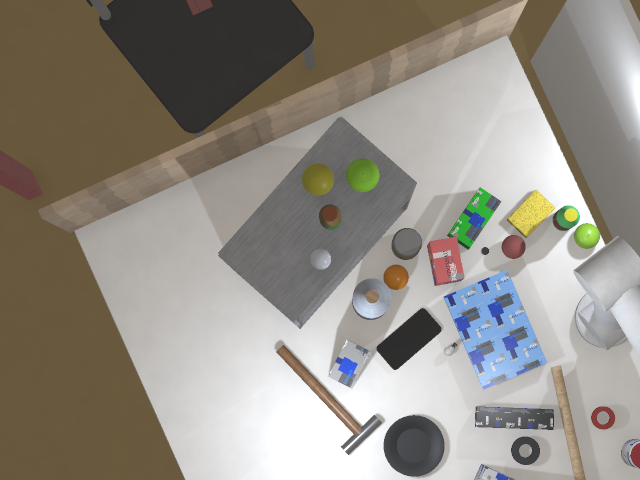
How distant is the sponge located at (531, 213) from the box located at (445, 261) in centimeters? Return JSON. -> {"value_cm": 27}
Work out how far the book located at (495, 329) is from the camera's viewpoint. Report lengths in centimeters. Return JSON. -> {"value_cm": 451}
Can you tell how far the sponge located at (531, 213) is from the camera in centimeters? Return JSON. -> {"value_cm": 453}
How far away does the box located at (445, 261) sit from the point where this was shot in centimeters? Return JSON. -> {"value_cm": 440}
